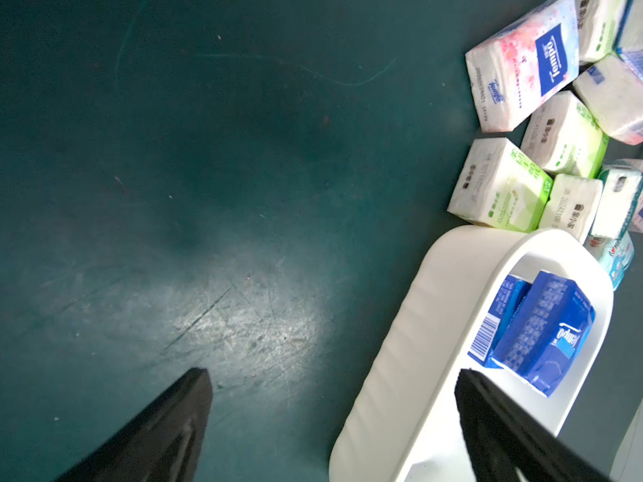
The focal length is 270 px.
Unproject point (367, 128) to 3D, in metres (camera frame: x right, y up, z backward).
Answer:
(0.027, 0.062, -0.155)

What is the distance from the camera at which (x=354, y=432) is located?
0.192m

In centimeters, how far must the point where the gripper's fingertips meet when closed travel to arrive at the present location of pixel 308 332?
7.8

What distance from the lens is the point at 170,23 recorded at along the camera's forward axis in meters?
0.113

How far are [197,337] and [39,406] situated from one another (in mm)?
68

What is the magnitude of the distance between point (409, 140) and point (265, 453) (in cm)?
21.4

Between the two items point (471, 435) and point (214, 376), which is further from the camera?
point (214, 376)

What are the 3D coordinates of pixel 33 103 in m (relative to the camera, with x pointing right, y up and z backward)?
(-0.106, 0.048, -0.104)

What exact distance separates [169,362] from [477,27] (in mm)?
262

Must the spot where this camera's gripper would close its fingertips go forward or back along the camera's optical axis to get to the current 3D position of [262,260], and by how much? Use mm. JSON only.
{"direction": "forward", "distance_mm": 55}

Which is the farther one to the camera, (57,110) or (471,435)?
(57,110)

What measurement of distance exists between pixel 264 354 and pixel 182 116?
126 millimetres

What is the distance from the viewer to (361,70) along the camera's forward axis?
5.73 inches

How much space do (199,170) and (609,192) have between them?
299 mm

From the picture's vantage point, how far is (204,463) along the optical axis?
169 millimetres

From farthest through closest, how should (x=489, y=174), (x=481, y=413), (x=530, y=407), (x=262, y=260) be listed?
(x=530, y=407), (x=489, y=174), (x=262, y=260), (x=481, y=413)

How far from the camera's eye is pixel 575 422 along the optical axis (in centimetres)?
38.4

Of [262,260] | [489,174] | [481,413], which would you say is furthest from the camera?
[489,174]

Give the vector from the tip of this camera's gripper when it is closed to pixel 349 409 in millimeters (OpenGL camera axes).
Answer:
(16, -70, -107)

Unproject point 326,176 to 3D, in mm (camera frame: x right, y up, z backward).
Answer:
(3, 35, -153)

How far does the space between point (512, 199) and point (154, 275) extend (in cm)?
22.0

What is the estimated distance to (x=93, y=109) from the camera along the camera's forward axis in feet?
0.363

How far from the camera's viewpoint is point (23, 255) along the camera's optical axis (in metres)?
0.115

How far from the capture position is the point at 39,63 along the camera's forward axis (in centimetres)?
10.2

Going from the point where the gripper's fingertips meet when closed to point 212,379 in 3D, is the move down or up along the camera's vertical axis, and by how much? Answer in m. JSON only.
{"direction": "down", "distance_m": 0.025}

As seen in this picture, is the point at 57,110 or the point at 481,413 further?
the point at 57,110

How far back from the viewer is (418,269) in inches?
7.74
